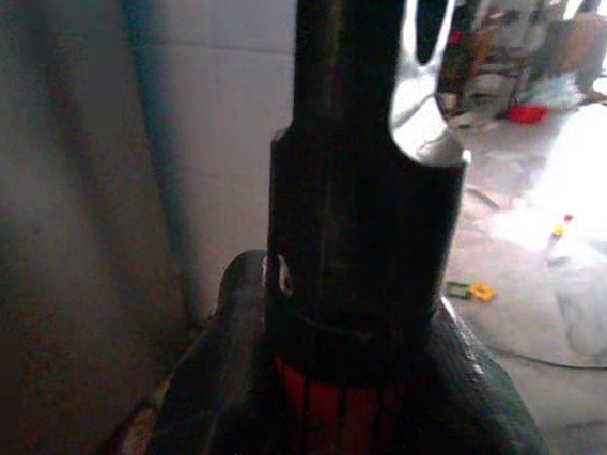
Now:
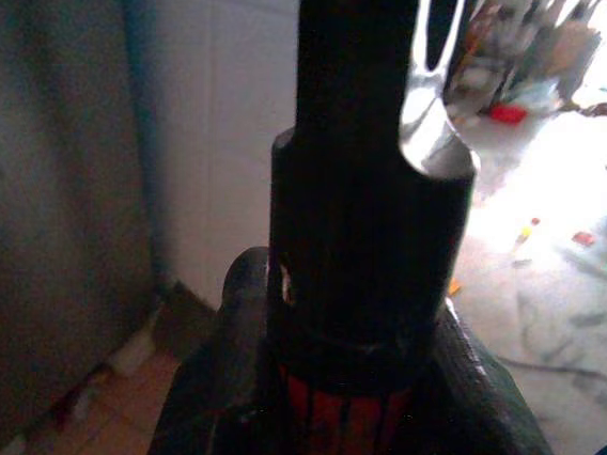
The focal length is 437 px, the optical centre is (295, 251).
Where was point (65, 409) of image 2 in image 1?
[114, 447]
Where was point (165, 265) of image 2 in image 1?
[196, 300]
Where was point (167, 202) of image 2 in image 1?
[191, 239]
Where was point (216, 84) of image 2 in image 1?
[223, 124]
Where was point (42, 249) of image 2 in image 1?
[78, 294]
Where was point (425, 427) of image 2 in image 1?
on the gripper
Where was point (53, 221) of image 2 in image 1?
[87, 267]
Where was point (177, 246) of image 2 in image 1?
[206, 280]
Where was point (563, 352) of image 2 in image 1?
out of view
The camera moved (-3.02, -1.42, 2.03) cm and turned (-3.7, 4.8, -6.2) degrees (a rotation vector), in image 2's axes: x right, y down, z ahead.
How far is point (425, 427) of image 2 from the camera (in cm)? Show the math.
Match in image 1: it moves with the camera, so can't triangulate
Depth ≈ 6.3 cm
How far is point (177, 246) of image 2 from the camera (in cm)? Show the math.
Match in image 1: (206, 280)
Lens distortion: small
Without the rotation = (206, 280) rotated by (3.7, -4.8, 6.2) degrees = (166, 240)
Shift in x = 166 - 177 = -11 px
Pixels from centre = 166 - 295 = -129 px
Depth = (focal length · move right - pixels from centre · move ahead) / shift = (437 · (-3.02) - (-129) · 2.03) / (-11) = (-1319.74 - (-261.87)) / (-11) = -1057.87 / (-11) = 96.2 cm
